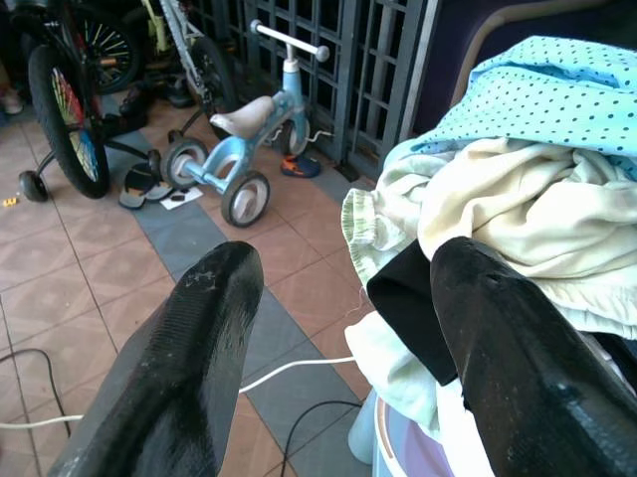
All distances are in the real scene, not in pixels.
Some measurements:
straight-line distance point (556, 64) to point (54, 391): 1.051 m
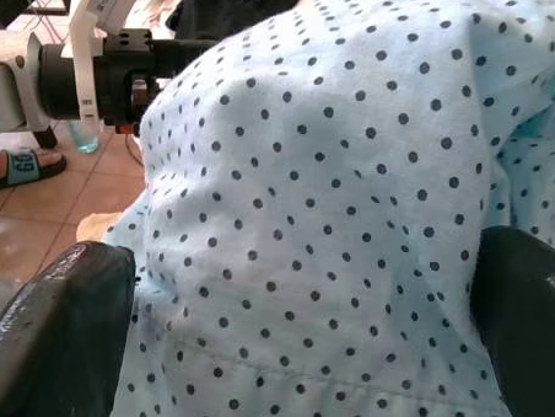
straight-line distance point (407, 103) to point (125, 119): 0.223 m
